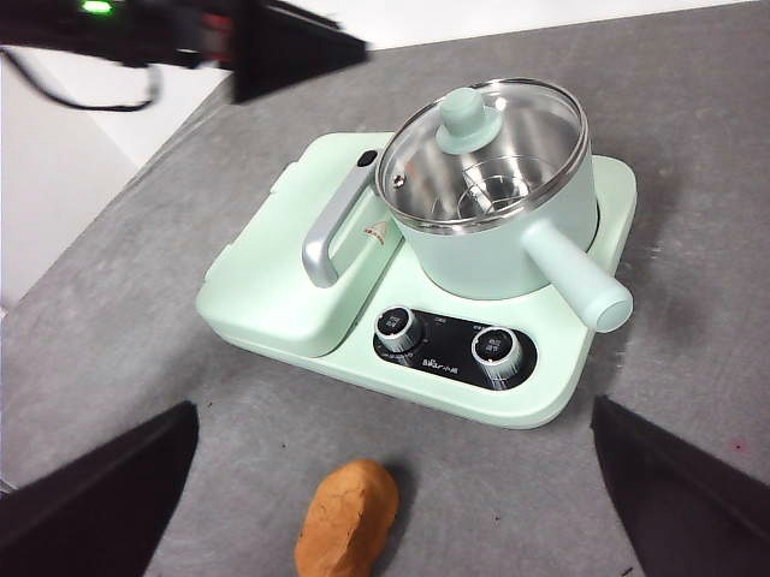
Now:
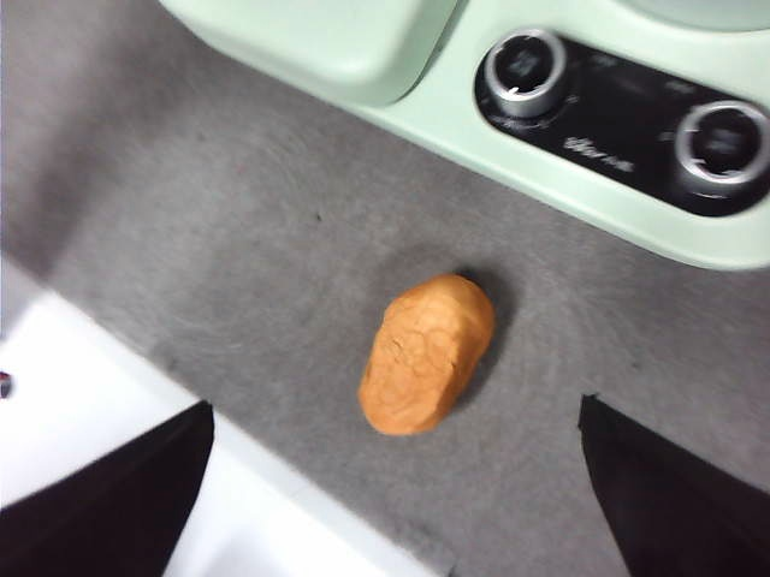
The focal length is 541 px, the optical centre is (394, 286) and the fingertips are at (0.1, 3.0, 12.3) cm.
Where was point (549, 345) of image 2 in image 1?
[439, 513]
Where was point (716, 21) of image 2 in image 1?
[486, 295]
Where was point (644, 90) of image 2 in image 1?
[457, 330]
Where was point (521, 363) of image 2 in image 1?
[421, 531]
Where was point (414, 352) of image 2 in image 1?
[333, 511]
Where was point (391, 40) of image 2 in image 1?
[323, 313]
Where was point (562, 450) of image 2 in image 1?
out of view
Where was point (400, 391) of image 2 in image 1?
[322, 541]
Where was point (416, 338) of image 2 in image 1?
[336, 500]
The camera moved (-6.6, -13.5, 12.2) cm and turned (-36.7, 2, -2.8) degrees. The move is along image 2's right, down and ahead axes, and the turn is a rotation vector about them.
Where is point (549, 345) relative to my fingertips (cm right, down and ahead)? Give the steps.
Match in image 1: (439, 513)
Lens distortion: small
With the camera's turn undone = (439, 513) rotated by (36.7, -2, 2.8) degrees = (416, 153)
Disparity in y = 153 - 345 = -192 px
Pixels from centre = 153 - 286 = -133 px
Depth = (focal length · move down - pixels from centre · move ahead) / disparity = (541 · (-13.5) - (-133) · 12.2) / (-192) = (-7303.5 - (-1622.6)) / (-192) = -5680.9 / (-192) = 29.6 cm
Right of the camera = (x - centre x) · depth / focal length = (549 - 394) · 29.6 / 541 = 8.5 cm
Down from the camera = (y - centre y) · depth / focal length = (345 - 286) · 29.6 / 541 = 3.2 cm
From the fingertips = (right, down, depth) - fingertips = (8.5, 3.2, 29.6) - (0.1, 3.0, 12.3) = (8.4, 0.2, 17.3) cm
Between the fingers? no
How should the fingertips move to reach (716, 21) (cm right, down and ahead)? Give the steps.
Match in image 1: (486, 295)
Lens distortion: small
With the camera's turn undone = (486, 295) rotated by (36.7, -2, 2.8) degrees = (494, -96)
Disparity in x = 494 - 716 = -222 px
Pixels from centre = 494 - 394 = 100 px
Depth = (focal length · move right - pixels from centre · move ahead) / disparity = (541 · (-6.6) - 100 · 12.2) / (-222) = (-3570.6 - 1220) / (-222) = -4790.6 / (-222) = 21.6 cm
Right of the camera = (x - centre x) · depth / focal length = (716 - 394) · 21.6 / 541 = 12.9 cm
Down from the camera = (y - centre y) · depth / focal length = (21 - 286) · 21.6 / 541 = -10.6 cm
From the fingertips = (right, down, depth) - fingertips = (12.9, -10.6, 21.6) - (0.1, 3.0, 12.3) = (12.8, -13.6, 9.3) cm
Between the fingers? no
